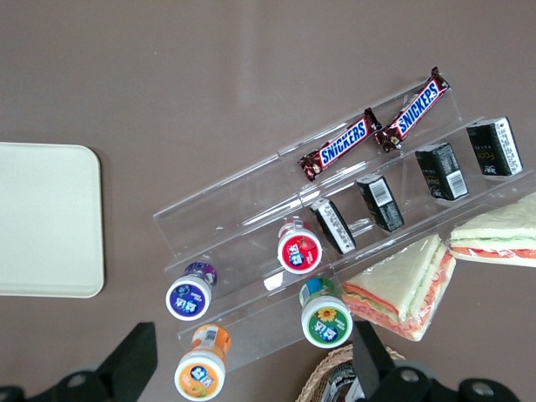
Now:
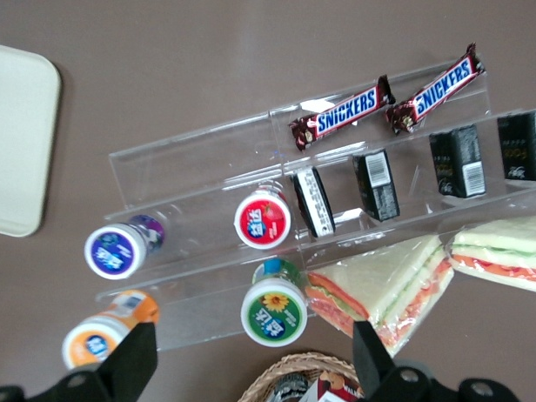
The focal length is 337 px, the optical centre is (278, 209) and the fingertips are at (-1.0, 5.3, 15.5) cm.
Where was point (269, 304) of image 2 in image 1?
[322, 317]
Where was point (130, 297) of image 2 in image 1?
[207, 331]
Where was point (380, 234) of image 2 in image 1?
[392, 241]
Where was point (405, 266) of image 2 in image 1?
[417, 267]
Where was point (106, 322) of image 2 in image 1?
[201, 355]
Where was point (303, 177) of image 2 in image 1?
[323, 210]
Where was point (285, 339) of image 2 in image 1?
[339, 340]
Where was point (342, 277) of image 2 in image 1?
[371, 284]
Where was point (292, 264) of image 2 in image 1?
[330, 281]
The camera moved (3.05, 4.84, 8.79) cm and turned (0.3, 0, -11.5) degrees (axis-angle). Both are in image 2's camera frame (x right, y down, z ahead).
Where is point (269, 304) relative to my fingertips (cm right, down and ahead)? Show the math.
Same point in image 1: (322, 317)
Lens distortion: small
Without the rotation = (322, 317) rotated by (-0.3, 0, 11.5) degrees = (299, 326)
Disparity in x = 299 − 269 = 30 px
Pixels from centre = 299 − 278 = 21 px
Depth = (focal length × move right − pixels from centre × move ahead) / disparity = (337 × 3.05 − 21 × 8.79) / 30 = (1027.85 − 184.59) / 30 = 843.26 / 30 = 28.1 cm
Right of the camera = (x − centre x) × depth / focal length = (269 − 278) × 28.1 / 337 = -0.8 cm
Down from the camera = (y − centre y) × depth / focal length = (304 − 209) × 28.1 / 337 = 7.9 cm
From the fingertips = (right, down, depth) − fingertips = (-0.8, 7.9, 28.1) − (-1.0, 5.3, 15.5) = (0.2, 2.6, 12.6) cm
Would closing now pinch that exact spot? no
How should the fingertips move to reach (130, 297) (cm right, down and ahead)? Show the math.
Same point in image 1: (207, 331)
Lens distortion: small
Without the rotation = (207, 331) rotated by (-0.3, 0, 11.5) degrees = (184, 316)
Disparity in x = 184 − 130 = 54 px
Pixels from centre = 184 − 278 = -94 px
Depth = (focal length × move right − pixels from centre × move ahead) / disparity = (337 × 3.05 − (-94) × 8.79) / 54 = (1027.85 − (-826.26)) / 54 = 1854.11 / 54 = 34.3 cm
Right of the camera = (x − centre x) × depth / focal length = (130 − 278) × 34.3 / 337 = -15.1 cm
Down from the camera = (y − centre y) × depth / focal length = (297 − 209) × 34.3 / 337 = 9.0 cm
From the fingertips = (right, down, depth) − fingertips = (-15.1, 9.0, 34.3) − (-1.0, 5.3, 15.5) = (-14.1, 3.7, 18.8) cm
Would closing now pinch that exact spot? no
